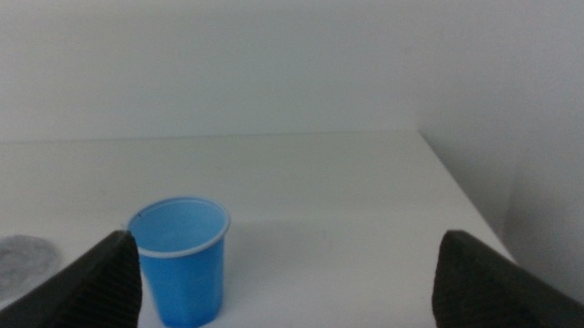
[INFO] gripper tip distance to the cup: 204 mm
